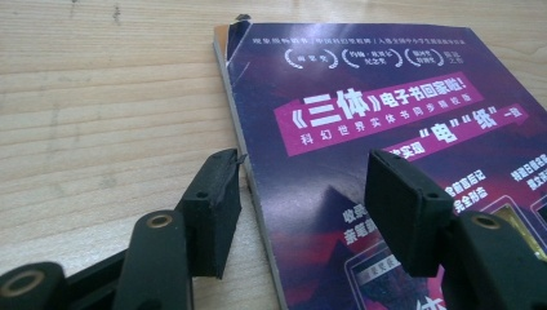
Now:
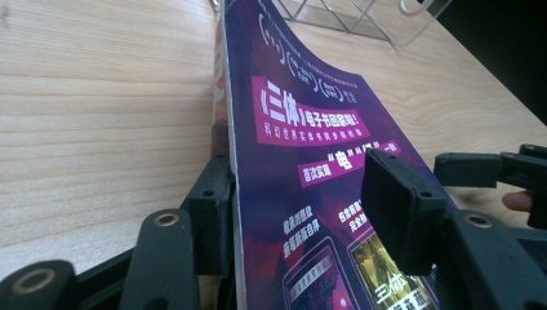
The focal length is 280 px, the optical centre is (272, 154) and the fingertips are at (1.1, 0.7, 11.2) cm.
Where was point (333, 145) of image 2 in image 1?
[428, 119]
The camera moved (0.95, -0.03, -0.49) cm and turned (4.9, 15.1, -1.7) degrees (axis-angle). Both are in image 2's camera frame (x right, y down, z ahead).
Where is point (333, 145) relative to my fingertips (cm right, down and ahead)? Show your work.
Match in image 1: (428, 119)
Lens distortion: small
Without the rotation = (428, 119) rotated by (-4.9, -15.1, 1.7) degrees = (342, 149)
Disparity in x = 342 − 333 = 9 px, too small to triangulate
Depth ≈ 16.8 cm
Right of the camera = (x − centre x) × depth ÷ focal length = (333 − 272) × 16.8 ÷ 280 = 3.7 cm
Down from the camera = (y − centre y) × depth ÷ focal length = (145 − 154) × 16.8 ÷ 280 = -0.5 cm
Offset = (right, down, depth) − fingertips = (3.7, -0.5, 16.8) − (1.1, 0.7, 11.2) = (2.6, -1.2, 5.6) cm
Between the fingers? no
